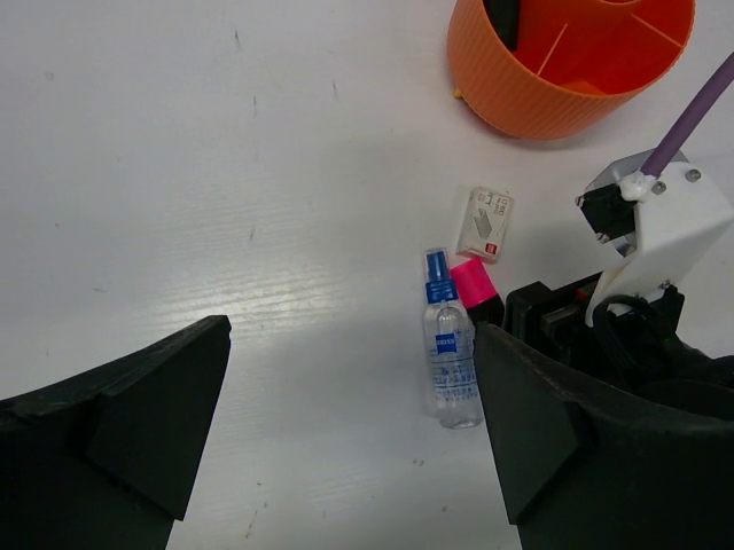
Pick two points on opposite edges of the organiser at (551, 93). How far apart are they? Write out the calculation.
Actual span ≈ 14.5 cm
Opposite edges: (449, 70), (669, 70)
Apparent span = 669 - 449 = 220 px
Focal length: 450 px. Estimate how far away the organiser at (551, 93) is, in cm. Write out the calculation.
Depth = focal length · actual span / apparent span = 450 · 14.5 / 220 = 29.7 cm
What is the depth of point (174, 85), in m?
0.34
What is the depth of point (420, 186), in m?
0.36
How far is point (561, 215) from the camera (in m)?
0.37
